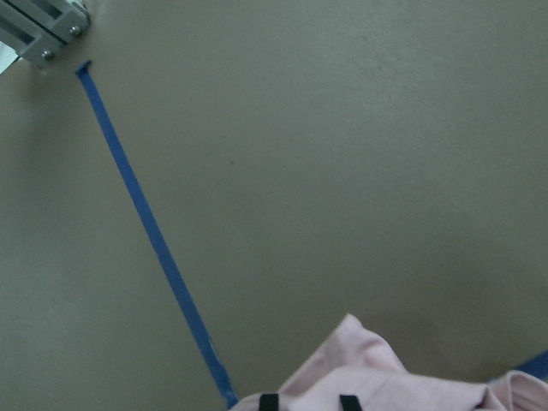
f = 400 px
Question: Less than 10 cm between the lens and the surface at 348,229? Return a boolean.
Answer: False

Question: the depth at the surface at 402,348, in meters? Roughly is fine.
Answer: 0.21 m

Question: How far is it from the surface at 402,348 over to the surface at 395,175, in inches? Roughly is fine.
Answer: 4 in

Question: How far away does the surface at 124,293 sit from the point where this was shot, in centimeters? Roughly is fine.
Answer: 27 cm

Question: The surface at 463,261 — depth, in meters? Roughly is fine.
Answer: 0.21 m

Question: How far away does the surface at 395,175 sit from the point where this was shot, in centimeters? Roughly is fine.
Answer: 23 cm

